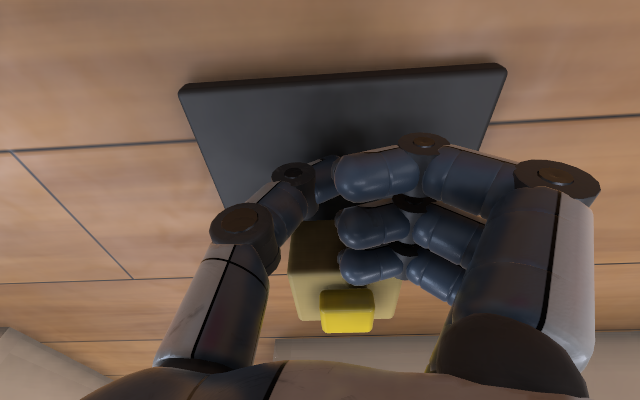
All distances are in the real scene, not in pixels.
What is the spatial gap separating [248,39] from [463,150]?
0.310ft

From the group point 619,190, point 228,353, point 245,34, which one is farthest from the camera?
point 619,190

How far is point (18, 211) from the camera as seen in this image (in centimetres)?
18.0

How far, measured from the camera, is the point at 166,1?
4.09 inches

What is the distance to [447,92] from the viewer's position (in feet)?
0.376

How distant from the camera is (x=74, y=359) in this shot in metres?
0.372

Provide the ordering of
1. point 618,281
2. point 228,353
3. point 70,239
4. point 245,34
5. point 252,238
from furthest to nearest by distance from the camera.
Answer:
point 618,281 > point 70,239 > point 245,34 > point 252,238 > point 228,353

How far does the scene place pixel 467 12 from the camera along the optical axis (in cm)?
10.6

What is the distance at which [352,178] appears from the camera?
80mm

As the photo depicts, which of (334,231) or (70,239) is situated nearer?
(334,231)

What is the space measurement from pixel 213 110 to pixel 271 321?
0.787 ft

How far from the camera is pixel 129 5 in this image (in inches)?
4.12

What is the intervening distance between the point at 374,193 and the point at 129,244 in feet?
0.666

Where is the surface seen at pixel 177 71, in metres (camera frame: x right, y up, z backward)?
(-0.064, 0.057, -0.121)

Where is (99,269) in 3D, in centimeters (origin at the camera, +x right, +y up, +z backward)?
(-18.4, -5.8, -22.5)

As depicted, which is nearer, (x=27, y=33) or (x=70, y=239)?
(x=27, y=33)

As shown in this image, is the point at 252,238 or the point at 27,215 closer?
the point at 252,238

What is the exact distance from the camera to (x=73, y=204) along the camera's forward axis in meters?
0.176

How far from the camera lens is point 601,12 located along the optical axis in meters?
0.106

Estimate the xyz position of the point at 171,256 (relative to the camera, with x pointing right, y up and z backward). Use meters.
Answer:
(-0.117, -0.044, -0.213)

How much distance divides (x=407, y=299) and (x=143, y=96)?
0.835 ft

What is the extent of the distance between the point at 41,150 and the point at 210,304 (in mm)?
158

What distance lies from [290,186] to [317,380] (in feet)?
0.266
